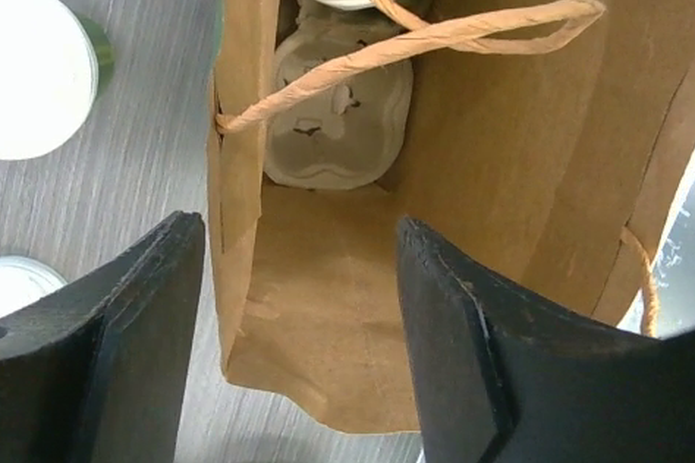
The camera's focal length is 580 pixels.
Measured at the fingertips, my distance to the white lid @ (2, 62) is 0.206 meters.
